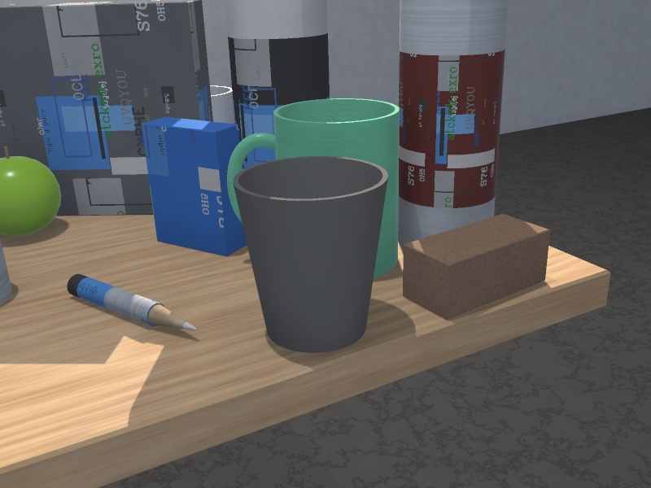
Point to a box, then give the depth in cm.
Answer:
(193, 184), 52.6 cm

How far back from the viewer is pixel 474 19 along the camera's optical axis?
1.494 ft

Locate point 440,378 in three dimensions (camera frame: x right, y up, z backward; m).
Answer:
(0.316, -0.369, -1.867)

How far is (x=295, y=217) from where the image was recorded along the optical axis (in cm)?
35.4

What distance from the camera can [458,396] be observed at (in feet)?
5.87

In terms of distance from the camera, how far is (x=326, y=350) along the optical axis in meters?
0.40

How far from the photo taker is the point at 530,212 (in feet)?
10.09

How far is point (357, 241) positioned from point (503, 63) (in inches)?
8.07

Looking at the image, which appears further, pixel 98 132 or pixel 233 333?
pixel 98 132

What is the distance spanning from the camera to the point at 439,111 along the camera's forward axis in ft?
1.57

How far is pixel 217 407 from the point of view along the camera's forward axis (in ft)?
1.18

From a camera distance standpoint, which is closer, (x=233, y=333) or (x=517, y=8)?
(x=233, y=333)

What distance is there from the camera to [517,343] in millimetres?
2026

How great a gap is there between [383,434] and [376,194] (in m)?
1.38

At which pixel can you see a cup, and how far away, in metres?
[312,246], 0.361 metres

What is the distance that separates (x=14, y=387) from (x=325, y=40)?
376 mm

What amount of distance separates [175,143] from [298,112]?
0.10m

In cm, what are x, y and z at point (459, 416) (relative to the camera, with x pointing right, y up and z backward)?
(33.6, -43.3, -171.0)

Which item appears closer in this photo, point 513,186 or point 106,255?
point 106,255
